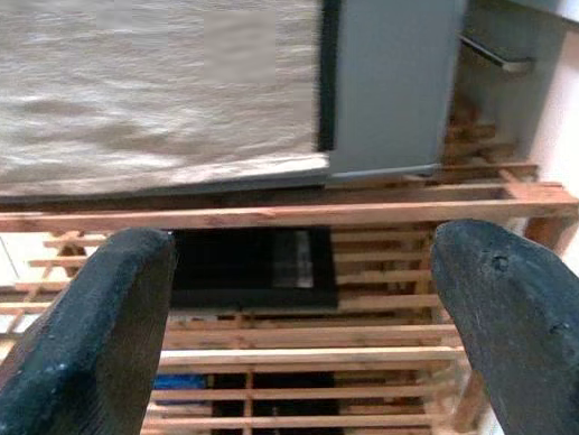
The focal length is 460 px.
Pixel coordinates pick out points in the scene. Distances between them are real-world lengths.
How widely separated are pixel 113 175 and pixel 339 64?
0.211 m

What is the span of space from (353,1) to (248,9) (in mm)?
74

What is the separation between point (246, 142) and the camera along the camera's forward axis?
1.207ft

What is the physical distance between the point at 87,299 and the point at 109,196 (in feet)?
1.147

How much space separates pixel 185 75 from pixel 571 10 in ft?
0.954

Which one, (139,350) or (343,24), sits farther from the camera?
(343,24)

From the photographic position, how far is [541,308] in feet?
0.223

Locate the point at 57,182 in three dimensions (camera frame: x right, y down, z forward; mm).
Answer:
(-197, -30, 376)

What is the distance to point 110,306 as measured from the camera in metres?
0.066

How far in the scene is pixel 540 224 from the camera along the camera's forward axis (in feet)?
1.383

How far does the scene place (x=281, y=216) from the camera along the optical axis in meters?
0.381

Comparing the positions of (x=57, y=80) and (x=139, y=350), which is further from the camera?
(x=57, y=80)

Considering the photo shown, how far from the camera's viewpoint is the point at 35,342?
6.0cm

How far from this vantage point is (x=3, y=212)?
0.393 m

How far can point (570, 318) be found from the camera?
0.065m

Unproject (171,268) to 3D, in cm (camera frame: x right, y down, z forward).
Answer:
(-2.6, 1.1, 9.8)

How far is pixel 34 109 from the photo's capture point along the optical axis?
34.1 cm

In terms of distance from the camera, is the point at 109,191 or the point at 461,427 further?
the point at 461,427

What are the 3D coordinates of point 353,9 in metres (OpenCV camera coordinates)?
(0.044, -0.145, 0.312)

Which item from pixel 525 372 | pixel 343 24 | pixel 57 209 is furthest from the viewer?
pixel 57 209

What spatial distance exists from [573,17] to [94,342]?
39.8 centimetres

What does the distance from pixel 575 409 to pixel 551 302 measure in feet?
0.047

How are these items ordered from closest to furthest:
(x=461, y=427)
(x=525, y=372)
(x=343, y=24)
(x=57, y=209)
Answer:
1. (x=525, y=372)
2. (x=343, y=24)
3. (x=57, y=209)
4. (x=461, y=427)
